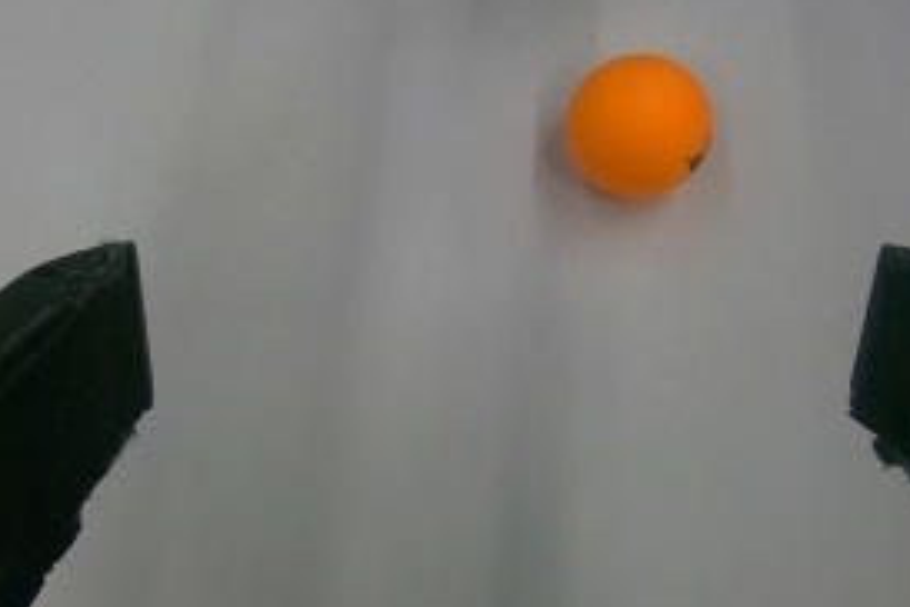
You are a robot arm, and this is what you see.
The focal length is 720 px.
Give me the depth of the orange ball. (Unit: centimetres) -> Around 18.9 centimetres.
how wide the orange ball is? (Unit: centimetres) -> About 3.8 centimetres across.
